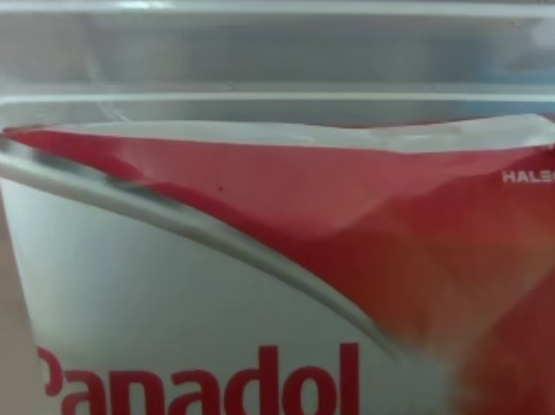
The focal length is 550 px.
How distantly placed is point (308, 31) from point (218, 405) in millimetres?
133

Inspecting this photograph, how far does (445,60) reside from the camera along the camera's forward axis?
167 mm

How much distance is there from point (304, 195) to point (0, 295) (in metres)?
0.134

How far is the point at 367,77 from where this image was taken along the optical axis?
0.167m

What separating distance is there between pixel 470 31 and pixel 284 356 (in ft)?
0.470

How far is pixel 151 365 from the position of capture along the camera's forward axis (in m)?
0.057

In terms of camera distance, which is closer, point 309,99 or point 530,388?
point 530,388

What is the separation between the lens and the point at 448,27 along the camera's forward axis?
0.551 ft

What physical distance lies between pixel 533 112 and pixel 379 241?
0.132m

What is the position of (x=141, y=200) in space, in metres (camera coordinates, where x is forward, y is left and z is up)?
(0.058, 0.014, 0.001)

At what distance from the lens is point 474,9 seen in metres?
0.168

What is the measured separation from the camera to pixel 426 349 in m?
0.058

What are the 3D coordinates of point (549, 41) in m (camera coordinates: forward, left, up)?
(0.168, -0.084, 0.051)

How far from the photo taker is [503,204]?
0.059 meters

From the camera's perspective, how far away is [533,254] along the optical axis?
5.9 cm

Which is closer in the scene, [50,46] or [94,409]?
[94,409]

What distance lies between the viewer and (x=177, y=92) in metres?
0.165

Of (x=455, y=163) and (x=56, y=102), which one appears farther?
(x=56, y=102)

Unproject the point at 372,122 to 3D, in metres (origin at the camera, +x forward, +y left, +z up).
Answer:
(0.166, -0.029, 0.025)

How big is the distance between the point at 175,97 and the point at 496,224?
0.406 feet
